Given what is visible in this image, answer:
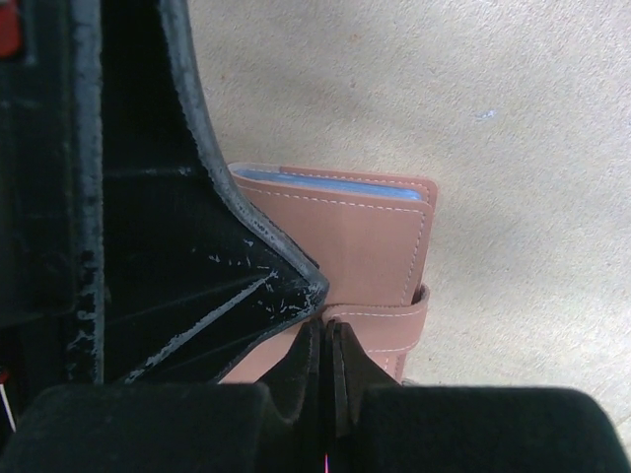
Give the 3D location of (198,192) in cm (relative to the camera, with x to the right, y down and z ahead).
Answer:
(-2.1, -0.8, 7.9)

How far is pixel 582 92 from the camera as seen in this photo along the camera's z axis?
129mm

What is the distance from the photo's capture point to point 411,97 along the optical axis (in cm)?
12.9

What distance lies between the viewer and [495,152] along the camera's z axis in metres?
0.136

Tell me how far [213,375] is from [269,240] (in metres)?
0.034

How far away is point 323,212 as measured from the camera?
11.7 cm

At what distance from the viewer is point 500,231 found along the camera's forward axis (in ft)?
0.486

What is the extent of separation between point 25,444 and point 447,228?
135mm

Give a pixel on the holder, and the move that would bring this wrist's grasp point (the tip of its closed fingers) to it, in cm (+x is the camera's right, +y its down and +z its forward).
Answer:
[371, 242], offset (1.3, -3.6, -2.4)

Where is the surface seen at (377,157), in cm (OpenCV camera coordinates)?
(2.0, -2.5, 13.6)

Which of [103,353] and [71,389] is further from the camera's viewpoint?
[103,353]

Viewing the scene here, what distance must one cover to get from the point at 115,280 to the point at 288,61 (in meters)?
0.084

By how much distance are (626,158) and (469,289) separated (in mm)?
68

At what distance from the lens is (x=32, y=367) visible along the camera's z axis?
2.27 inches

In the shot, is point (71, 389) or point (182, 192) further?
point (182, 192)

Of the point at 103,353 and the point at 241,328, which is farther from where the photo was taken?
the point at 241,328

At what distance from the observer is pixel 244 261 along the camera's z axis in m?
0.091

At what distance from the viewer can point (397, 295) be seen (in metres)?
0.130
